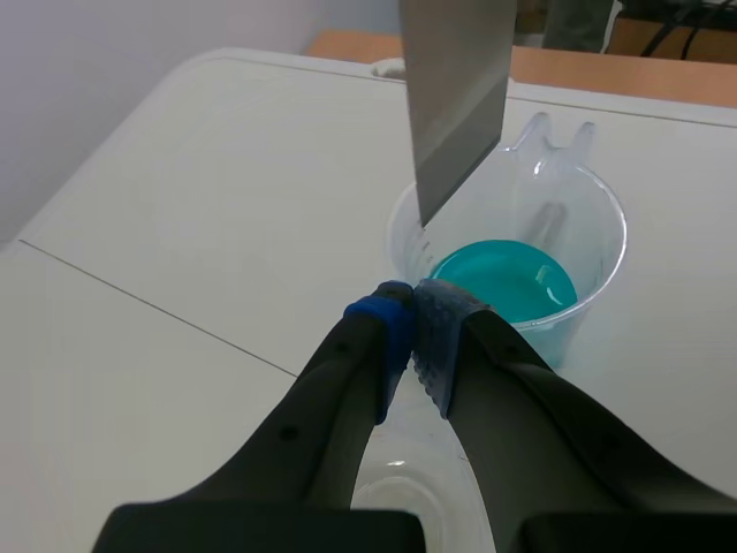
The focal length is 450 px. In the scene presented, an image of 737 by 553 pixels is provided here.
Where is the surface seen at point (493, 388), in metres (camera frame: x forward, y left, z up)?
(0.089, -0.024, -0.020)

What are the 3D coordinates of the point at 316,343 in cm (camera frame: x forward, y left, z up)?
(27.2, 3.4, -3.5)

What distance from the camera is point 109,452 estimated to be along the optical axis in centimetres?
26.7

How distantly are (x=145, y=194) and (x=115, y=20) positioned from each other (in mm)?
309

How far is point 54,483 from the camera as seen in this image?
264mm

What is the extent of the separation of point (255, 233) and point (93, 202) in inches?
6.52

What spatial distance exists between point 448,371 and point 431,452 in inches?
5.30

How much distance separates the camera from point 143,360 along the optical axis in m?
0.294

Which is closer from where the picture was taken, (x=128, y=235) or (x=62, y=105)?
(x=128, y=235)

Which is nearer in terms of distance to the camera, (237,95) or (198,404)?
(198,404)

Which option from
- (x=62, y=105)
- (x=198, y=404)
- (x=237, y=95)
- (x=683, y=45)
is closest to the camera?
(x=198, y=404)

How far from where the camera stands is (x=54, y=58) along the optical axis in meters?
0.493

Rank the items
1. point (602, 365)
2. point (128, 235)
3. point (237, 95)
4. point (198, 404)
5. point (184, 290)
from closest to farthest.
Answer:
point (602, 365) < point (198, 404) < point (184, 290) < point (128, 235) < point (237, 95)

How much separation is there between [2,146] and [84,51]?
0.142 m

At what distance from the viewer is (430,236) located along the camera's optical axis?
0.810 feet

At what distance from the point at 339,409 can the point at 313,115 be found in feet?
1.113

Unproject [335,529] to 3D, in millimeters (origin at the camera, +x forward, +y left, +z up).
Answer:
(45, 4, -25)

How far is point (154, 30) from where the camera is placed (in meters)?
0.568

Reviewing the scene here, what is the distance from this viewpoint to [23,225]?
15.23 inches

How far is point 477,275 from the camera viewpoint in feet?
0.811

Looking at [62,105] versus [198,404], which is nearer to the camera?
[198,404]

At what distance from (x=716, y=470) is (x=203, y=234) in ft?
1.088

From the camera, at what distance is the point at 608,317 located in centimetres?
24.1
